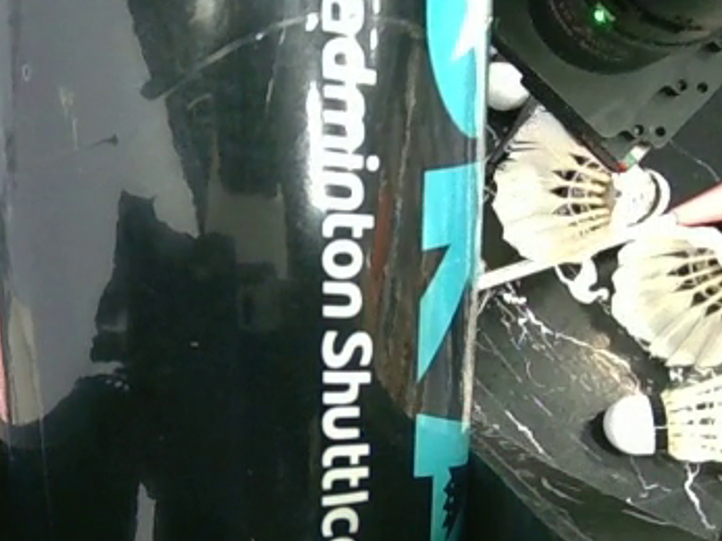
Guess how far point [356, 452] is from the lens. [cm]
~9.1 cm.

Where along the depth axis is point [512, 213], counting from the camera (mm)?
~400 mm.

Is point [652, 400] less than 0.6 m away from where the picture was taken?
Yes.

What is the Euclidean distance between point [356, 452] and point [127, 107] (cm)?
~4.5 cm.

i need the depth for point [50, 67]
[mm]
~81 mm.

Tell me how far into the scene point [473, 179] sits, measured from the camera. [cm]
~10.1 cm.

